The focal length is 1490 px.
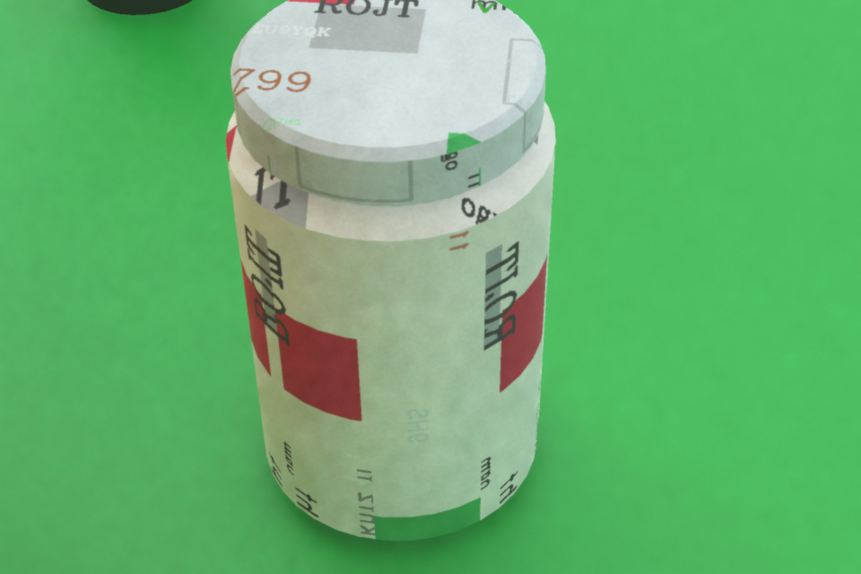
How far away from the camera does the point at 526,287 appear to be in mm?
328

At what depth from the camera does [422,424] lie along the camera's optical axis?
337 mm

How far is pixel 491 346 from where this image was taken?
32.9 cm

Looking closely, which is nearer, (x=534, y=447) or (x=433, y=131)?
(x=433, y=131)

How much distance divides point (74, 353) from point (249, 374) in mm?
51

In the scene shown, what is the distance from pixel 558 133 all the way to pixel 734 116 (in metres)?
0.060

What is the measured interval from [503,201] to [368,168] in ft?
0.104

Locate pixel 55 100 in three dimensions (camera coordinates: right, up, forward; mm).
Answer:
(-129, 64, 510)

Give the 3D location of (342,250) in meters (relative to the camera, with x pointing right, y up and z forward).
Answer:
(-0.018, 0.007, 0.301)

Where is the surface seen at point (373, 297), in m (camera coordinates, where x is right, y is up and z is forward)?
(-0.012, -0.002, 0.309)

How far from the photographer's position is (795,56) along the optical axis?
0.524m

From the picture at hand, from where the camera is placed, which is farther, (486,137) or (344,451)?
(344,451)

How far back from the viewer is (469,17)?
1.050 feet

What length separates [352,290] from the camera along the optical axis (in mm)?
308

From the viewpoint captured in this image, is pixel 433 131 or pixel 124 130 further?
pixel 124 130

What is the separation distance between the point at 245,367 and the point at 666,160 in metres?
0.158

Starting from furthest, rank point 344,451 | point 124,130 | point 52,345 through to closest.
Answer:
point 124,130
point 52,345
point 344,451

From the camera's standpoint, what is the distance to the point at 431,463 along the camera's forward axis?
1.137 feet

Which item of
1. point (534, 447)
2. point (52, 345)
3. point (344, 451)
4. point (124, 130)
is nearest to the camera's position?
point (344, 451)

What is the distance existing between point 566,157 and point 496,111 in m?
0.191

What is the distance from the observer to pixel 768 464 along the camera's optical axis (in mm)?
390

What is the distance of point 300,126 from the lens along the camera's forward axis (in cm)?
29.3

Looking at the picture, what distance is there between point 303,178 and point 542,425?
0.132 metres
